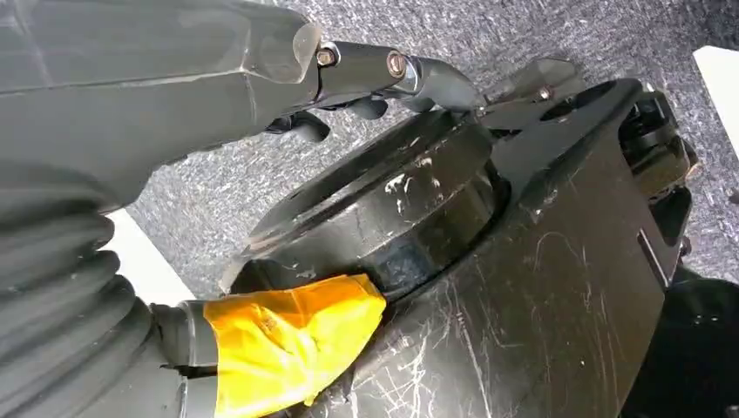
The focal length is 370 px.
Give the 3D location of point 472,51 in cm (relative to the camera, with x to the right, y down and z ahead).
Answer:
(14.0, -23.2, 54.1)

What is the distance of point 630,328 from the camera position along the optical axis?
15.8 centimetres

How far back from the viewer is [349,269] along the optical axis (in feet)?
0.389

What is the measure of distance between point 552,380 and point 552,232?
0.052 meters

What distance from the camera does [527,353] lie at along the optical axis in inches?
4.98

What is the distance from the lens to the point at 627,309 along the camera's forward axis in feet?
0.523

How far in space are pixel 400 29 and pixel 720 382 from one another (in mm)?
540

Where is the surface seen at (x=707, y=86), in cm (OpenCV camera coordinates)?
(41.1, -15.5, 45.8)

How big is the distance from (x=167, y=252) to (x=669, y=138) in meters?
1.225

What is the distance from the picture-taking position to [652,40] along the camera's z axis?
1.505 ft

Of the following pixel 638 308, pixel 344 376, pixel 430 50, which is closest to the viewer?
pixel 344 376

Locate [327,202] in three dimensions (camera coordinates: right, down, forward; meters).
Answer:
(-0.016, -0.003, 0.120)

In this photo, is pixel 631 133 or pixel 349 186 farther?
pixel 631 133

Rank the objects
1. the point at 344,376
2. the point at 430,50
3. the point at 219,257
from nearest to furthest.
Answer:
the point at 344,376
the point at 430,50
the point at 219,257

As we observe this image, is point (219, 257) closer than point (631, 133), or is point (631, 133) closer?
point (631, 133)

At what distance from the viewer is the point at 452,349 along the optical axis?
11.5cm

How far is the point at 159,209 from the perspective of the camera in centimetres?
103.0

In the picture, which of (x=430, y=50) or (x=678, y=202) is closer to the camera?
(x=678, y=202)

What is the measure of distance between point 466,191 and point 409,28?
51.0cm

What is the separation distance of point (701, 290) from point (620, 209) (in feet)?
0.549

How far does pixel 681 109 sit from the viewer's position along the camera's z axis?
47.8 centimetres

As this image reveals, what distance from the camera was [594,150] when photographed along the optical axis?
0.541 ft

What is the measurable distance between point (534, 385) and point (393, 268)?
0.211 ft
